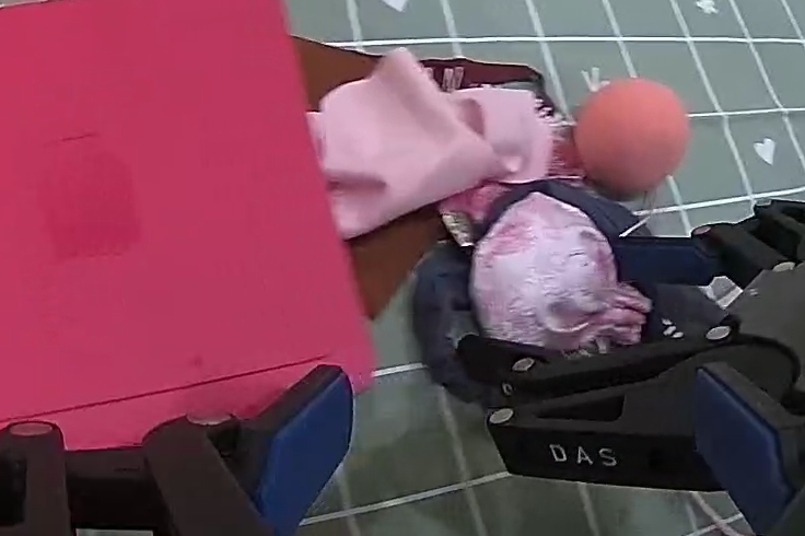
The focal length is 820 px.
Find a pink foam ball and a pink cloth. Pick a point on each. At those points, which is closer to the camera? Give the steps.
Pink foam ball: at (630, 135), depth ≈ 34.8 cm
Pink cloth: at (399, 144), depth ≈ 31.0 cm
Comparison: 31.0 < 34.8
Answer: pink cloth
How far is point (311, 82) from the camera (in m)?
0.337
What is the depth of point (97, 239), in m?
0.170
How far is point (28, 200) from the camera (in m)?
0.165
